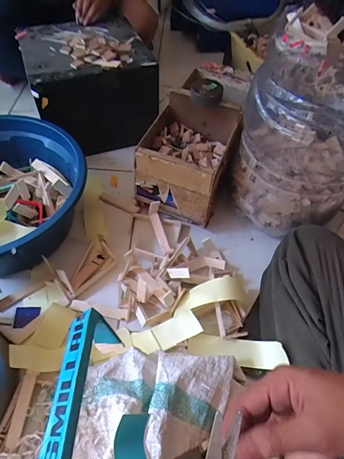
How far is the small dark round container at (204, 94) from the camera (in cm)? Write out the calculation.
Edge pixels: (190, 92), (223, 92)
Actual size: about 6.4 cm
Size in the image = 223 - 190 = 33 px
Focal length: about 330 px
Depth = focal length * actual size / size in the image = 330 * 6.4 / 33 = 64.0 cm
